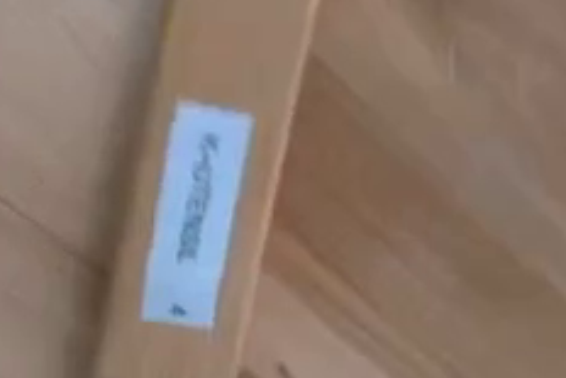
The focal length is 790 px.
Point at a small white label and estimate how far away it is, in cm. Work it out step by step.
Pixel: (213, 130)
Endpoints: (173, 323), (216, 108)
Span in pixels = sqrt((216 - 173)**2 + (323 - 108)**2) = 219 px
Real span ~ 3.8 cm
Depth = focal length * real span / span in pixels = 790 * 3.8 / 219 = 13.7 cm
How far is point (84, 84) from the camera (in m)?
0.133
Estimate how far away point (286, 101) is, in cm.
13.1
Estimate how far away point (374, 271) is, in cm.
14.3
